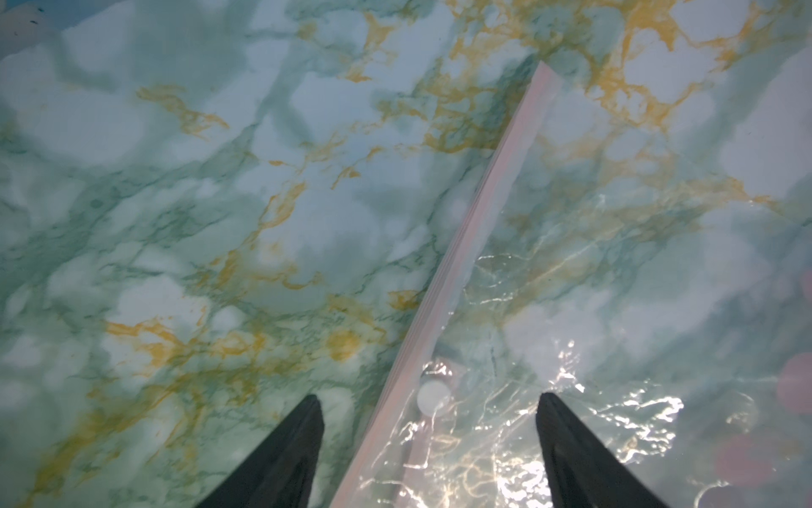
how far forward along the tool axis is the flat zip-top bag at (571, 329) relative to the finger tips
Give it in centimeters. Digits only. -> 4.3
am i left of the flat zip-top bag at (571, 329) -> Yes
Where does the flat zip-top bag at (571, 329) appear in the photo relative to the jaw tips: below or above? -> Above
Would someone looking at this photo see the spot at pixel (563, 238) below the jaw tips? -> No
